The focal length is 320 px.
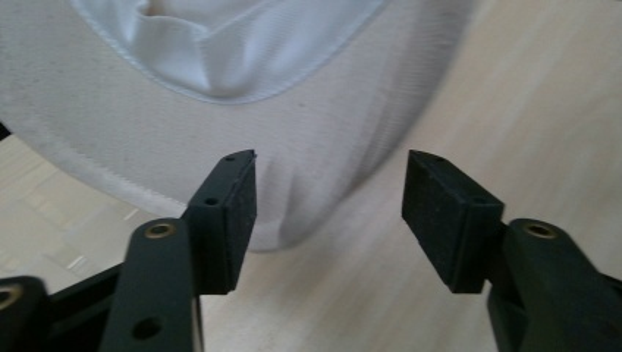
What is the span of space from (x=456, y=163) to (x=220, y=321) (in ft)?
0.622

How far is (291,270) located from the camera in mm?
204

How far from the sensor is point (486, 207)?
0.238 feet

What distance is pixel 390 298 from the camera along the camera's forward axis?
0.180 meters

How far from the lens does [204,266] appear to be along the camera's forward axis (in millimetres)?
78

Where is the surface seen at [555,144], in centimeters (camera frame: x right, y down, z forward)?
(16.8, -2.2, 21.7)

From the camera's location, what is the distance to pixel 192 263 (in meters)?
0.062

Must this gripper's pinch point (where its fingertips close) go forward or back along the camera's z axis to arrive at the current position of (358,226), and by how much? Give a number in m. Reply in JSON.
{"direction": "forward", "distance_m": 0.101}

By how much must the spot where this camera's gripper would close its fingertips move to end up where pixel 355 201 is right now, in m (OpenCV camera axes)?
(0.022, 0.016, 0.113)

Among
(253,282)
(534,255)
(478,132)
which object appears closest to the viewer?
(534,255)

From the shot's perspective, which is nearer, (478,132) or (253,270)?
(253,270)

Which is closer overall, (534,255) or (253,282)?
(534,255)

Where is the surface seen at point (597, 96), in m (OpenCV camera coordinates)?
(0.212, -0.059, 0.234)

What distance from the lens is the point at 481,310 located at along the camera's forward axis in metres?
0.166

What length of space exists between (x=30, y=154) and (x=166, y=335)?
43.8cm

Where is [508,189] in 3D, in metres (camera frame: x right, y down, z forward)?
(0.127, 0.009, 0.204)

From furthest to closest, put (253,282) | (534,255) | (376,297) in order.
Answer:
1. (253,282)
2. (376,297)
3. (534,255)

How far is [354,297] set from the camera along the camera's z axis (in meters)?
0.185

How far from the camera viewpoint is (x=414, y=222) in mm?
101

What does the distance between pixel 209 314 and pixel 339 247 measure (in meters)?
0.092

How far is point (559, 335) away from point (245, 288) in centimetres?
18.3

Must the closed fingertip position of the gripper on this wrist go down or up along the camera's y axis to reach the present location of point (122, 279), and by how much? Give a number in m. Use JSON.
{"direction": "down", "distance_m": 0.016}

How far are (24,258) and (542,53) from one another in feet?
1.550

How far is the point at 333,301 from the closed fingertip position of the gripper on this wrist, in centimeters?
10.3

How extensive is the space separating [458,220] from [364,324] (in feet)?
0.401

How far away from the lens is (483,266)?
0.254 ft

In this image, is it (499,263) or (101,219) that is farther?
(101,219)
